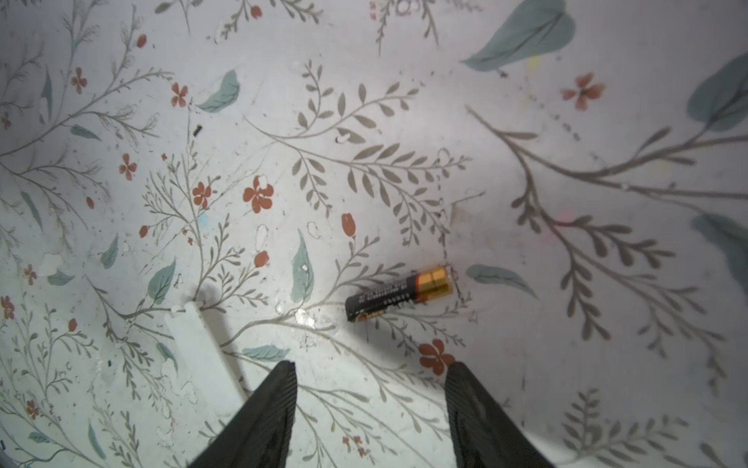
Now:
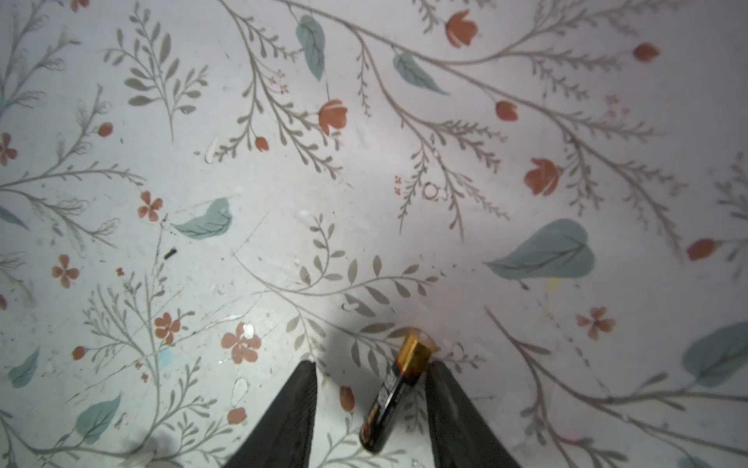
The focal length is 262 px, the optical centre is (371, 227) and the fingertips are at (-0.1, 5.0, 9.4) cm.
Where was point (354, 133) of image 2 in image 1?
out of view
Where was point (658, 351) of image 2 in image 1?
[657, 107]
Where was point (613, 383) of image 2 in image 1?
[608, 152]
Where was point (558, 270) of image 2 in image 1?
[537, 47]
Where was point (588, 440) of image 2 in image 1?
[586, 219]
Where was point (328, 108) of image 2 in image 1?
out of view
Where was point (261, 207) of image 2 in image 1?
[261, 68]
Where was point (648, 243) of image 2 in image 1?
out of view
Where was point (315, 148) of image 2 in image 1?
[299, 1]
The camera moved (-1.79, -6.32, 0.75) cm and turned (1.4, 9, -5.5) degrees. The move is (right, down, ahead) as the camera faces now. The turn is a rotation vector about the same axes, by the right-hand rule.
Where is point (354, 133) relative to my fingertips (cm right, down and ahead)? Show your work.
In image 1: out of view, so can't triangulate
Depth ≈ 9.9 cm
Right of the camera ≈ -0.6 cm
Down from the camera ≈ -3.3 cm
From the fingertips = (right, down, depth) - fingertips = (-0.6, -3.3, 9.9) - (-0.1, 5.0, 9.4) = (-0.5, -8.3, 0.5) cm
Between the fingers? no
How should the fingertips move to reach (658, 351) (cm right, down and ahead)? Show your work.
In image 1: (657, 107)
Lens distortion: small
Without the rotation = (657, 107) rotated by (-1.4, -9, 5.5) degrees = (585, 153)
Shift in y = 153 - 351 = -198 px
Pixels from centre = 153 - 227 = -74 px
Depth = (focal length × move down - pixels from centre × move ahead) / shift = (262 × (-6.32) - (-74) × 0.75) / (-198) = (-1655.84 - (-55.5)) / (-198) = -1600.34 / (-198) = 8.1 cm
Right of the camera ≈ 8.9 cm
Down from the camera ≈ 3.6 cm
From the fingertips = (right, down, depth) - fingertips = (8.9, 3.6, 8.1) - (-0.1, 5.0, 9.4) = (9.0, -1.4, -1.3) cm
Between the fingers? no
